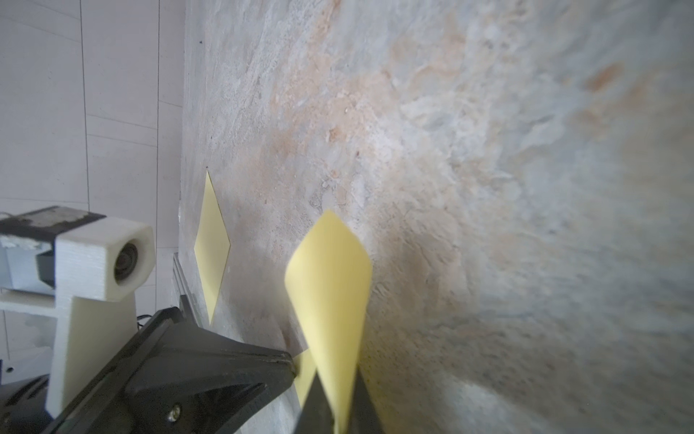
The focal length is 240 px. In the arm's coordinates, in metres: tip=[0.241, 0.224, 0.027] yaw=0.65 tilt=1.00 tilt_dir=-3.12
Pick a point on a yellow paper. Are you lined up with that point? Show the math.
Yellow paper: pixel (213, 245)
Going straight down, the gripper lands at: (369, 355)
Error right in the image ~ -0.282 m
Error up in the image ~ 0.042 m
Image right, in the arm's axes = (cos(yaw), sin(yaw)) = (cos(0.65), sin(0.65)) = (0.796, 0.605)
Image up, in the arm's axes = (-sin(yaw), cos(yaw)) = (-0.605, 0.796)
Move = error right * image right + error up * image up = -0.282 * (0.796, 0.605) + 0.042 * (-0.605, 0.796) = (-0.250, -0.137) m
Target = tip + move = (0.241, 0.224) + (-0.250, -0.137) = (-0.009, 0.087) m
Length of the move = sqrt((-0.250)**2 + (-0.137)**2) = 0.285 m
Lined up (within 0.02 m)? 0.285 >= 0.02, so no
